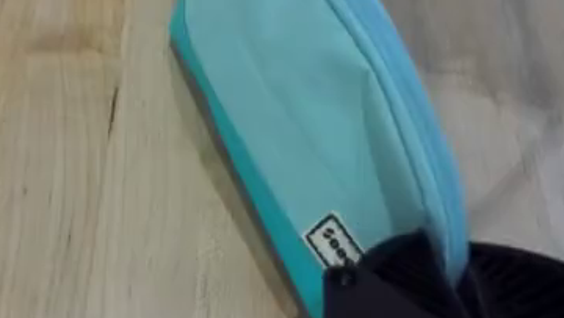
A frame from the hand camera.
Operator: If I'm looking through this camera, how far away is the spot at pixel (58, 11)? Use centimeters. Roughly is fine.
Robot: Approximately 32 cm
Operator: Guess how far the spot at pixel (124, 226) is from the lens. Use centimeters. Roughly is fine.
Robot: Approximately 26 cm
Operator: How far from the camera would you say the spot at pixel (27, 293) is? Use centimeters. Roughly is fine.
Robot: Approximately 24 cm
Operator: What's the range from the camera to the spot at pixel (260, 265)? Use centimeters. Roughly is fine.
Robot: Approximately 26 cm
